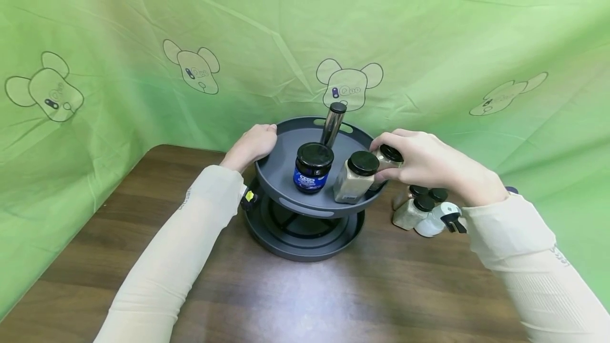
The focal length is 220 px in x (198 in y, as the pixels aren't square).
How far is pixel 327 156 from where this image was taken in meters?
0.331

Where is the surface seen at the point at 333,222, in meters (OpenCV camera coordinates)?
(0.082, 0.148, 0.559)

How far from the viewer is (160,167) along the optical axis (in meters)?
0.603

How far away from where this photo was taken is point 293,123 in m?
0.485

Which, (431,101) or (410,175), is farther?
(431,101)

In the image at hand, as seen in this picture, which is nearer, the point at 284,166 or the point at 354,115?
the point at 284,166

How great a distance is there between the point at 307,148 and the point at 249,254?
0.315 meters

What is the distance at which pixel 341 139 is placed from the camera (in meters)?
0.477

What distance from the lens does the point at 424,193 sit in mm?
531

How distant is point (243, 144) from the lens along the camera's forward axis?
0.353 meters

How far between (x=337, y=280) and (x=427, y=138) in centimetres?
36.7

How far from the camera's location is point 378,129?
497mm

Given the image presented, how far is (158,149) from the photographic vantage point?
663 millimetres

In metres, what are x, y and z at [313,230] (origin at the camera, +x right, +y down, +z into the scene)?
(0.031, 0.162, 0.530)

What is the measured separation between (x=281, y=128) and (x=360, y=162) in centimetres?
23.2

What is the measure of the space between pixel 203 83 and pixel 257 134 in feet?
0.741

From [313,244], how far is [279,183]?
212mm

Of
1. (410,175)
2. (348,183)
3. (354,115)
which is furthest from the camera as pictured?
(354,115)

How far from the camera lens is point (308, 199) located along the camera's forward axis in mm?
379

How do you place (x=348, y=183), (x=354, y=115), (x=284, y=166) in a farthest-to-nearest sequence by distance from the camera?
(x=354, y=115), (x=284, y=166), (x=348, y=183)

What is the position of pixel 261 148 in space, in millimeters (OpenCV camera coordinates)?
(-64, -41, 364)

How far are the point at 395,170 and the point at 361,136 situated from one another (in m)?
0.183
